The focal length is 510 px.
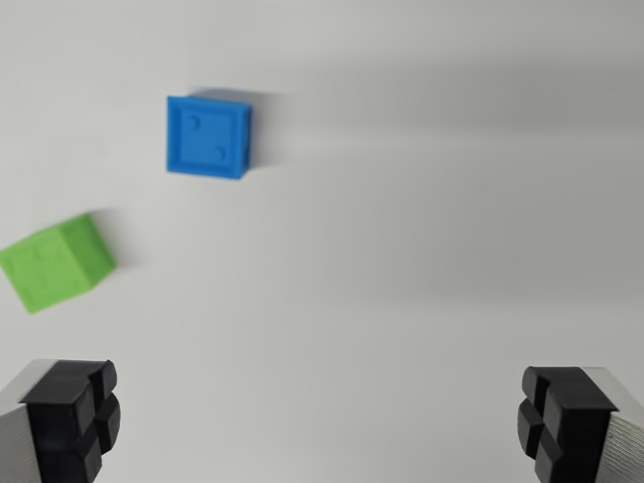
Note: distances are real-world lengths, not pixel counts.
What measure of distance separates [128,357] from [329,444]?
0.204 m

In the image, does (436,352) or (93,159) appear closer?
(93,159)

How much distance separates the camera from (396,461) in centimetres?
49.7

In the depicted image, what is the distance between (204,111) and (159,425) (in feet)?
0.976

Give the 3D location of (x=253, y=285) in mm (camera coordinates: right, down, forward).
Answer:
(-67, 37, 449)

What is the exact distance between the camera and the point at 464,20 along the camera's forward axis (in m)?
0.400

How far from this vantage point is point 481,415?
0.486m

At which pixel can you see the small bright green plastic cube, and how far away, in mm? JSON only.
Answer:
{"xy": [55, 264], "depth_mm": 388}

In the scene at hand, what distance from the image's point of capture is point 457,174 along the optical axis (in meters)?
0.429

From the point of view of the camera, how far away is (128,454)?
488mm

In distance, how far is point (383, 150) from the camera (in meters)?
0.423

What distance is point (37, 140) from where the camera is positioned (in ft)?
1.362

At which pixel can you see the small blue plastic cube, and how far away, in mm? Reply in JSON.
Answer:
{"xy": [209, 136], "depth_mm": 371}

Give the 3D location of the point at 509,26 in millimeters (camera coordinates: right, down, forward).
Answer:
(141, -170, 402)

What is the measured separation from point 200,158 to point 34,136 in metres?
0.151

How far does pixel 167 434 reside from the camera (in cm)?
48.4

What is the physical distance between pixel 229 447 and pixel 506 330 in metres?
0.282

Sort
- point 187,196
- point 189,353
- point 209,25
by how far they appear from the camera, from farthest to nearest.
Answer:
1. point 189,353
2. point 187,196
3. point 209,25
